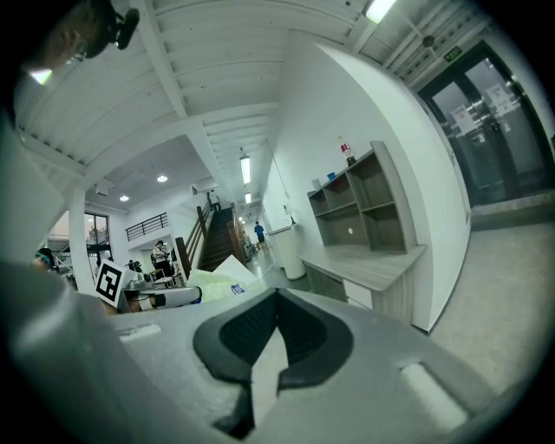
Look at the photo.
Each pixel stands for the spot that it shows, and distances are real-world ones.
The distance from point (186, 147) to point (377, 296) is 348.9 centimeters.
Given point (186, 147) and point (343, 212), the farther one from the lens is point (186, 147).
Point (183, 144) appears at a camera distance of 208.4 centimeters.
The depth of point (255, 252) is 395.3 centimeters.
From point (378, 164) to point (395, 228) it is 39.9 centimeters.
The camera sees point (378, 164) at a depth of 63.1 centimeters.
